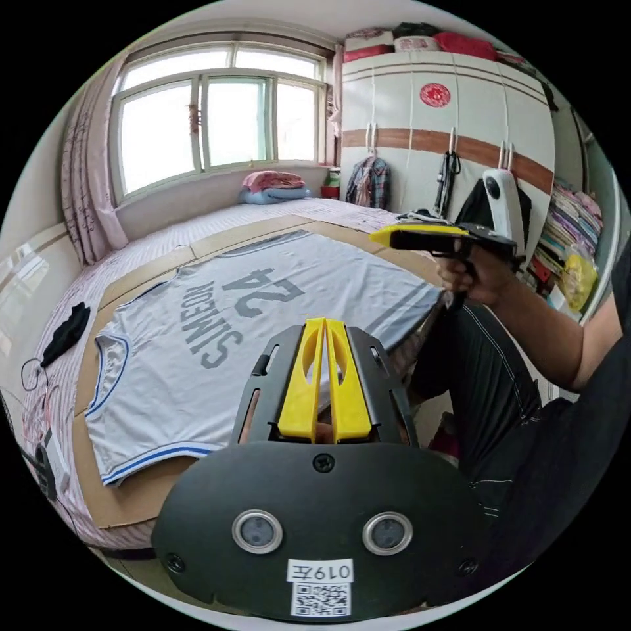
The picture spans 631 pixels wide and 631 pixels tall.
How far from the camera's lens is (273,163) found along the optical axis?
232.8 centimetres

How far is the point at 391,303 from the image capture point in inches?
19.84

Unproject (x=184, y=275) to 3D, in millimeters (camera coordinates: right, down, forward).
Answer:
(-573, -192, 663)

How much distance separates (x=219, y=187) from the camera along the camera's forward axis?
75.86 inches

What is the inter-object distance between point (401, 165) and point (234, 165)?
2.396 m

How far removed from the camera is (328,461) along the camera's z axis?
0.049 m

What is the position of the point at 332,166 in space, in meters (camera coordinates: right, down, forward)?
(0.296, -2.923, 2.800)

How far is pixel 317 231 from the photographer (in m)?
1.001

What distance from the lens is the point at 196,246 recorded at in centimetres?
93.3

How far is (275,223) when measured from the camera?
1.141 metres

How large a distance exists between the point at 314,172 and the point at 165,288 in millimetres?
3339

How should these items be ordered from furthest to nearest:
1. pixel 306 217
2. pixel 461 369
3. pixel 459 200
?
pixel 459 200, pixel 306 217, pixel 461 369

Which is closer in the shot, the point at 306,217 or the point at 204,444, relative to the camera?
the point at 204,444

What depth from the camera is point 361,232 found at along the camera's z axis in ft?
3.253

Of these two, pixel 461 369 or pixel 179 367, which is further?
pixel 461 369

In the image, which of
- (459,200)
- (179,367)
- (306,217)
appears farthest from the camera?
(459,200)

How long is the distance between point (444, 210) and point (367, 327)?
2404 millimetres

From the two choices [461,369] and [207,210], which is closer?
[461,369]

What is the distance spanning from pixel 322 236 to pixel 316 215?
605 mm

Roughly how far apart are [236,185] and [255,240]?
204.6cm

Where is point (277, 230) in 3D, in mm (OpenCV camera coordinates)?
(-245, -547, 1034)

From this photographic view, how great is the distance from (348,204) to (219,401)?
2.199 metres

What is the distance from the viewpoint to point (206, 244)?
94.0 centimetres
